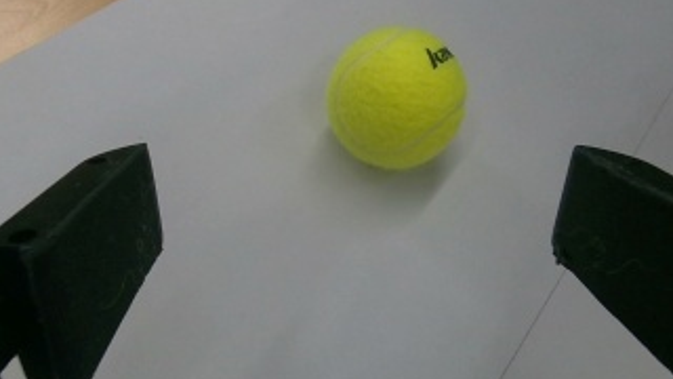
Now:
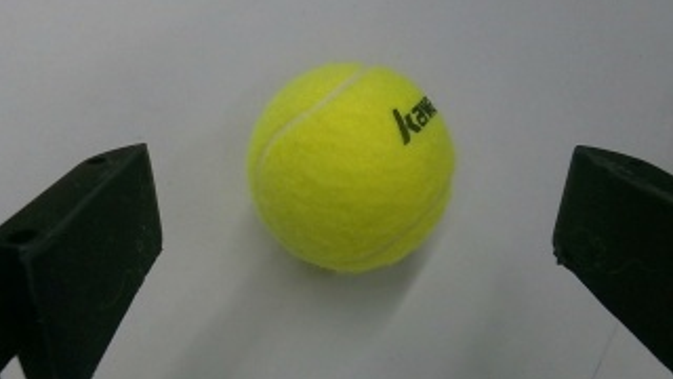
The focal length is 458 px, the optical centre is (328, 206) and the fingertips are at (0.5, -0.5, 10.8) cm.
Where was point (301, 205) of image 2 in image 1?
[368, 107]
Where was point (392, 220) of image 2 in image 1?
[425, 116]
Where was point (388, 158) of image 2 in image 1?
[423, 76]
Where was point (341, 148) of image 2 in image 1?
[393, 69]
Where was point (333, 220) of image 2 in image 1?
[387, 114]
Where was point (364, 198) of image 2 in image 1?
[407, 100]
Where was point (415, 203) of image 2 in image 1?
[440, 107]
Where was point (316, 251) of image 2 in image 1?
[375, 141]
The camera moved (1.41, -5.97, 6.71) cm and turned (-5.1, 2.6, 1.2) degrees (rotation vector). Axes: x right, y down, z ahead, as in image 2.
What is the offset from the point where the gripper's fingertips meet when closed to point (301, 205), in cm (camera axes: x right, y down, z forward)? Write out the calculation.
In image 1: (368, 107)
Lens distortion: small
Corrected for the turn = (368, 107) rotated by (5.1, -2.6, -1.2) degrees = (345, 63)
Parallax in y = 63 - 205 = -142 px
Pixels from centre = 63 - 206 = -143 px
Depth = (focal length * move down - pixels from centre * move ahead) / parallax = (458 * (-5.97) - (-143) * 6.71) / (-142) = (-2734.26 - (-959.53)) / (-142) = -1774.73 / (-142) = 12.5 cm
Right of the camera = (x - centre x) * depth / focal length = (301 - 328) * 12.5 / 458 = -0.7 cm
Down from the camera = (y - centre y) * depth / focal length = (205 - 206) * 12.5 / 458 = 0.0 cm
From the fingertips = (right, down, depth) - fingertips = (-0.7, 0.0, 12.5) - (0.5, -0.5, 10.8) = (-1.2, 0.5, 1.7) cm
Between the fingers? no
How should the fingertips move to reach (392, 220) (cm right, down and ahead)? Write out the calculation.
In image 1: (425, 116)
Lens distortion: small
Corrected for the turn = (425, 116) rotated by (5.1, -2.6, -1.2) degrees = (403, 72)
Parallax in y = 72 - 220 = -148 px
Pixels from centre = 72 - 206 = -134 px
Depth = (focal length * move down - pixels from centre * move ahead) / parallax = (458 * (-5.97) - (-134) * 6.71) / (-148) = (-2734.26 - (-899.14)) / (-148) = -1835.12 / (-148) = 12.4 cm
Right of the camera = (x - centre x) * depth / focal length = (392 - 328) * 12.4 / 458 = 1.7 cm
Down from the camera = (y - centre y) * depth / focal length = (220 - 206) * 12.4 / 458 = 0.4 cm
From the fingertips = (right, down, depth) - fingertips = (1.7, 0.4, 12.4) - (0.5, -0.5, 10.8) = (1.2, 0.9, 1.6) cm
Between the fingers? maybe
